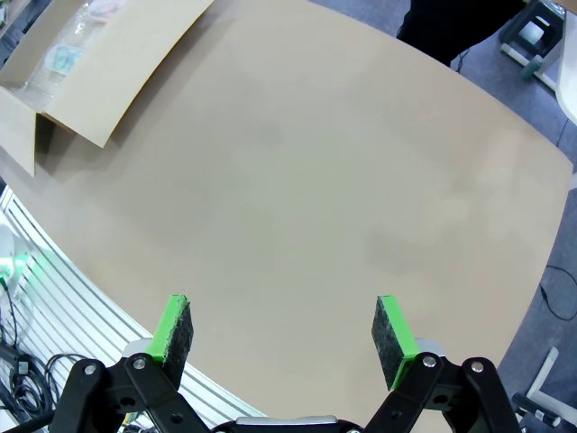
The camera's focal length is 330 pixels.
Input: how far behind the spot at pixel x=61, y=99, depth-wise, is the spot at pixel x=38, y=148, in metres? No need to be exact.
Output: 0.08 meters.
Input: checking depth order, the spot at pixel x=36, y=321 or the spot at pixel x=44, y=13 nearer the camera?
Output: The spot at pixel x=44, y=13.
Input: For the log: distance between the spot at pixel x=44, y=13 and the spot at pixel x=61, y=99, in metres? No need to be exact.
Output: 0.32 meters.
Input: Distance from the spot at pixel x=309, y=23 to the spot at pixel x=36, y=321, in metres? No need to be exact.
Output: 0.86 meters.
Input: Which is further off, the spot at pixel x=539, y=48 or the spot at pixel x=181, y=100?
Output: The spot at pixel x=539, y=48.
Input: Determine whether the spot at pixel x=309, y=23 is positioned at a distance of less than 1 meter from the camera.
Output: Yes.
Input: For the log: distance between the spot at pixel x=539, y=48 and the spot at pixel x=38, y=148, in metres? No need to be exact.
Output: 2.23 meters.
